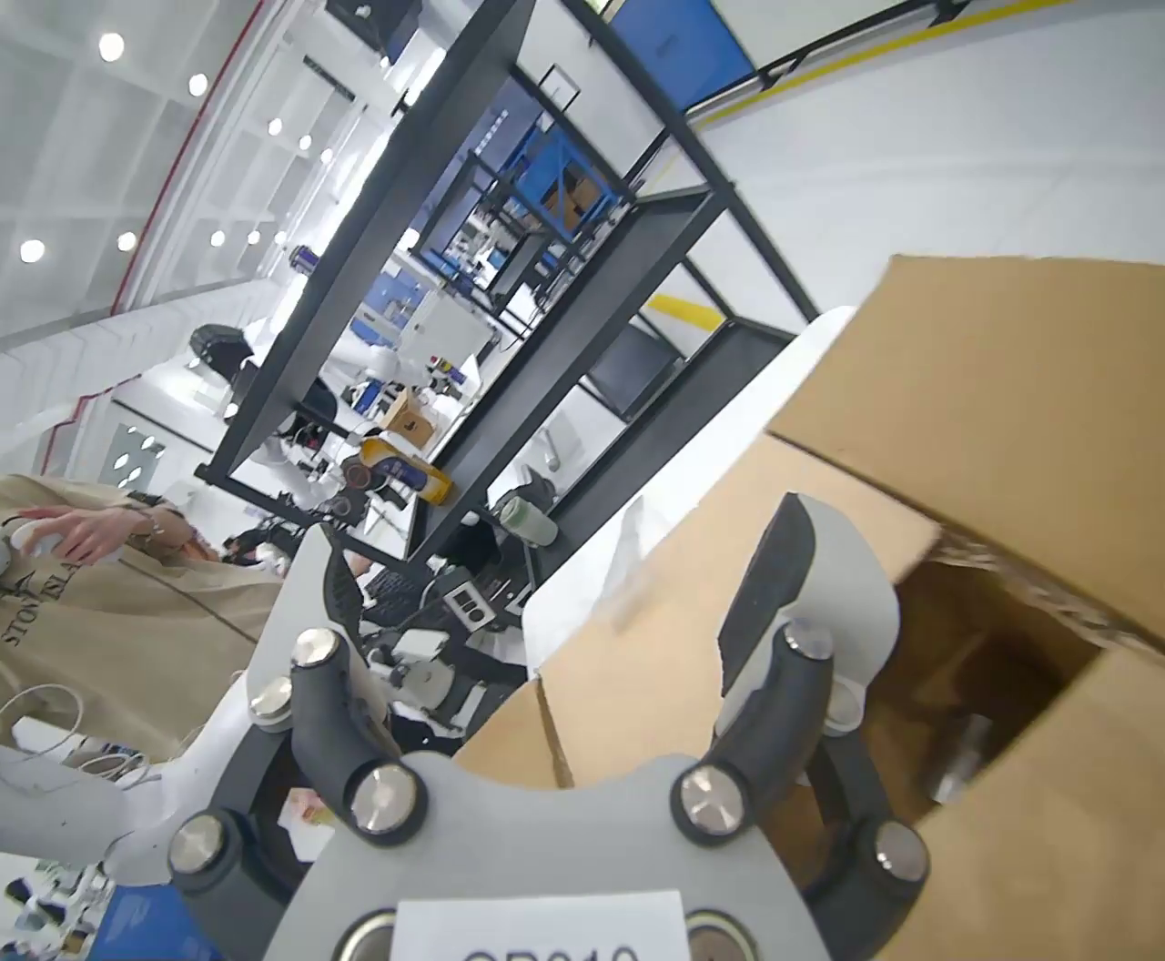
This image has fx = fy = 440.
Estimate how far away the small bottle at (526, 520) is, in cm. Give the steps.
Physical size: about 14.4 cm
Endpoints: (504, 506), (554, 539)
Size in pixels = sqrt((554 - 504)^2 + (539 - 506)^2) = 60 px
Distance from the camera = focal length * physical size / size in pixels = 440 * 14.4 / 60 = 105.6 cm
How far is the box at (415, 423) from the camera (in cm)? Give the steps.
Physical size: about 20.5 cm
Endpoints: (391, 405), (431, 435)
Size in pixels = sqrt((431 - 391)^2 + (435 - 405)^2) = 50 px
Distance from the camera = focal length * physical size / size in pixels = 440 * 20.5 / 50 = 180.4 cm
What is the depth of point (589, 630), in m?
0.307
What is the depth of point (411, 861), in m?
0.054
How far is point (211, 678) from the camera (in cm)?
63.9
